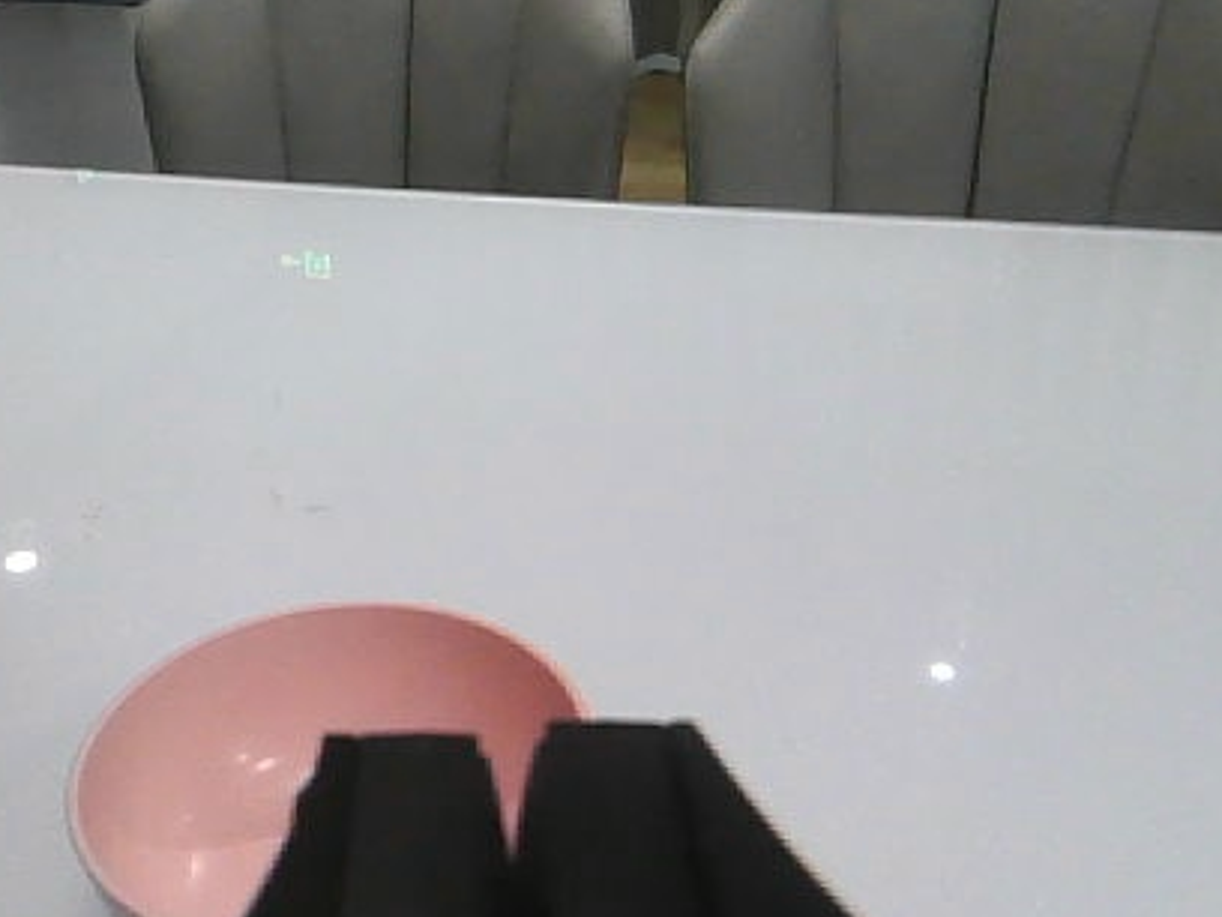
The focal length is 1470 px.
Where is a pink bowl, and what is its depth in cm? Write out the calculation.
Location: (190, 777)
Opposite edges: (85, 865), (532, 647)
Apparent size = √((532 − 85)² + (865 − 647)²) = 497 px
Actual size ≈ 13.1 cm
Distance from the camera = focal length × actual size ÷ apparent size = 1470 × 13.1 ÷ 497 = 38.7 cm
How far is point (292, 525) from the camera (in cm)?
59.3
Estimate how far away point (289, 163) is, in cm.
147.0
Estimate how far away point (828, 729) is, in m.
0.472
